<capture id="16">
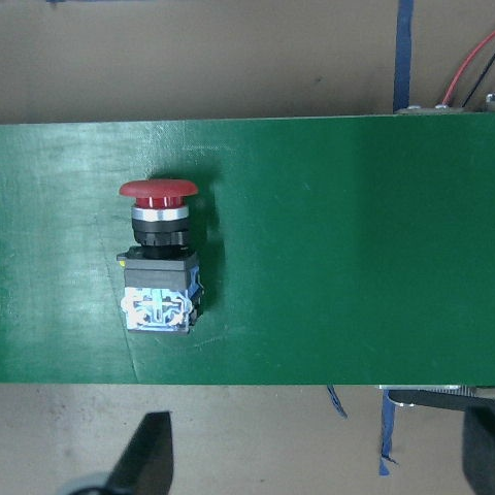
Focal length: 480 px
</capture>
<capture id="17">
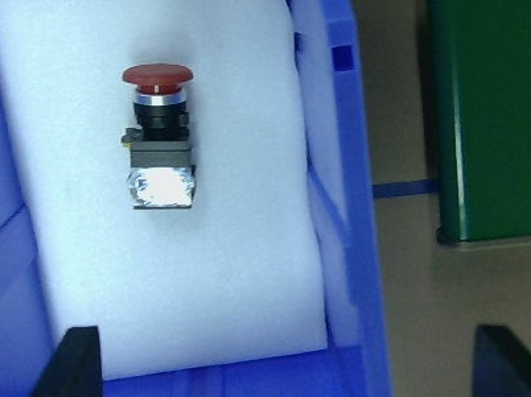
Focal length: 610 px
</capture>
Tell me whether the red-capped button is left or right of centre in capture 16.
Left.
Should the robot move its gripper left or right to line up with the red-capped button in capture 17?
Left.
